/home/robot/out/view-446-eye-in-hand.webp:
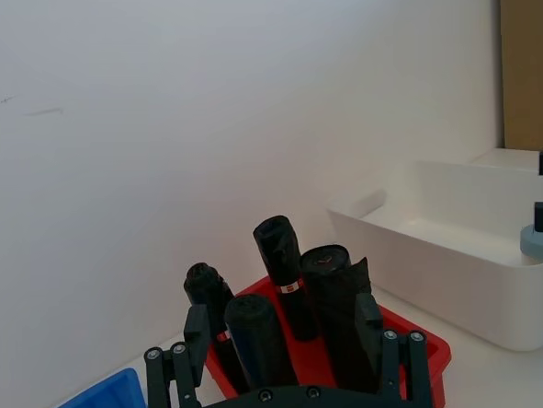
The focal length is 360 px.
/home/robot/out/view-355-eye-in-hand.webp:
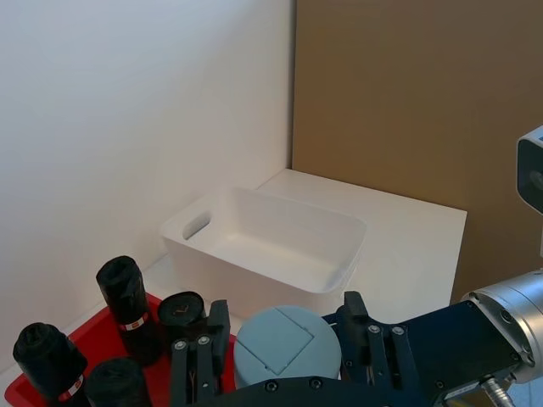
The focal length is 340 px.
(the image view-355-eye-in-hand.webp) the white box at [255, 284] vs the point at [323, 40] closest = The white box at [255, 284].
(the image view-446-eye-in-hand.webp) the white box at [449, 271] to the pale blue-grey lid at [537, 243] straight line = 100 millimeters.
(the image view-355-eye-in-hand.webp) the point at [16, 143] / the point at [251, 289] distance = 338 millimeters.
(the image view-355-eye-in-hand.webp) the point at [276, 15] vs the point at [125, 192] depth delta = 227 millimeters.
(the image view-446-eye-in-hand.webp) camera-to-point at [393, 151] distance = 680 millimeters.
